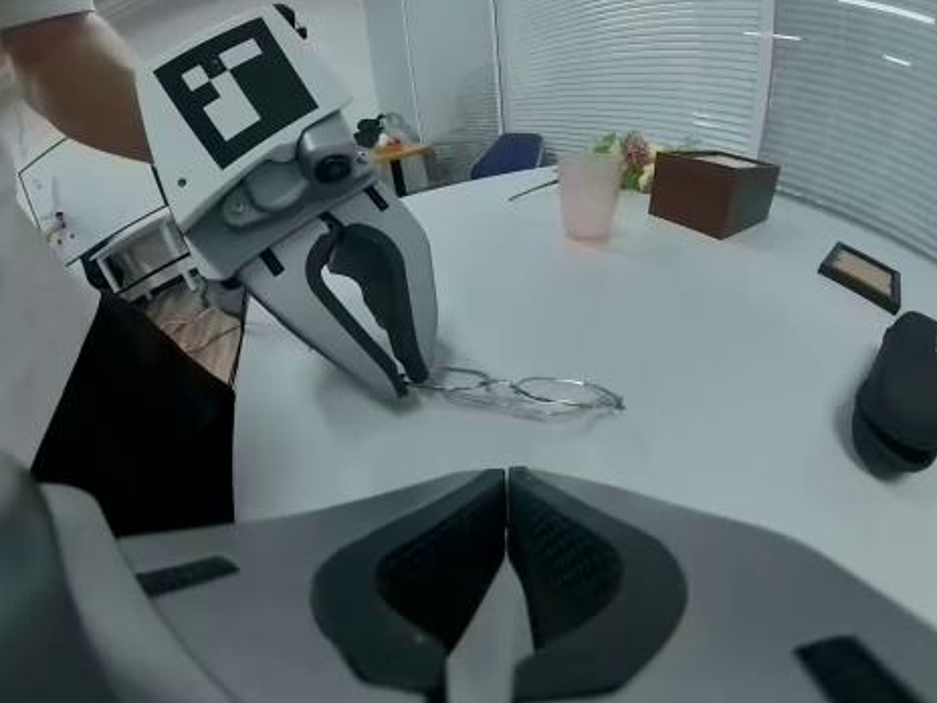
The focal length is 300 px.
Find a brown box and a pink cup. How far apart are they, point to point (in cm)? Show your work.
Brown box: at (713, 186), depth ≈ 33.2 cm
Pink cup: at (590, 194), depth ≈ 32.8 cm
Difference in the image plane ≈ 17.5 cm
Depth difference = 33.2 - 32.8 = 0.4 cm
Straight-line distance = √(difference in the image plane² + depth difference²) = √(17.5² + 0.4²) = 17.5 cm
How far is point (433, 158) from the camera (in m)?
2.201
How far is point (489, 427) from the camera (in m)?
0.170
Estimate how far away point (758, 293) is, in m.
0.254
